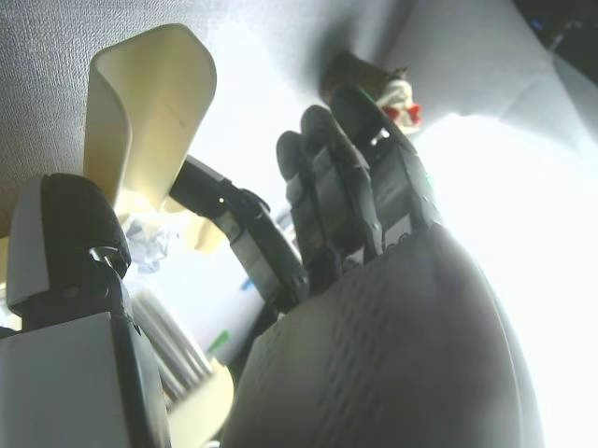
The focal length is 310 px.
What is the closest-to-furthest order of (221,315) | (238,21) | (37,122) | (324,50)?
(37,122) → (238,21) → (324,50) → (221,315)

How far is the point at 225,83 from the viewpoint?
17.4cm

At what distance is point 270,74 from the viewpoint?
19.8 cm

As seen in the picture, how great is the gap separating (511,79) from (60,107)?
30.4 cm

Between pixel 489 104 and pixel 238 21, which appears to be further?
pixel 489 104

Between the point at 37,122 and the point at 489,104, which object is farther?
the point at 489,104

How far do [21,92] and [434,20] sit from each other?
0.305m

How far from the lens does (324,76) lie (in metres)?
0.252

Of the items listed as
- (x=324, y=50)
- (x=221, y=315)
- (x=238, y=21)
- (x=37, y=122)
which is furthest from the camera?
(x=221, y=315)

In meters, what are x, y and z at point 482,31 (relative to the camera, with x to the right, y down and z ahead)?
(0.136, -0.174, 0.254)

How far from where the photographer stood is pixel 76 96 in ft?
0.384

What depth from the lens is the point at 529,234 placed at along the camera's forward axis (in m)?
0.314

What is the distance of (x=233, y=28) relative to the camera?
0.501 ft

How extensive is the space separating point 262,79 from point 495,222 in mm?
277

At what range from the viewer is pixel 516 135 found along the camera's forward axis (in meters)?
0.267

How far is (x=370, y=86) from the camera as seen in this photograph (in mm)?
236

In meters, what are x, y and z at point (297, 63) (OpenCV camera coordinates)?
(-0.015, -0.122, 0.213)

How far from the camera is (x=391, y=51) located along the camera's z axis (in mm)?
310

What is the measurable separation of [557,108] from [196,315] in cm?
42.9

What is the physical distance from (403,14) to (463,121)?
0.112 meters

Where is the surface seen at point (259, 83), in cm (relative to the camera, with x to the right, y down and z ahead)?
(-3.9, -9.9, 19.6)

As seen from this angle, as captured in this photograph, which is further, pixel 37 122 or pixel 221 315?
pixel 221 315

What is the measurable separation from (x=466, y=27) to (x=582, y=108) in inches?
4.58
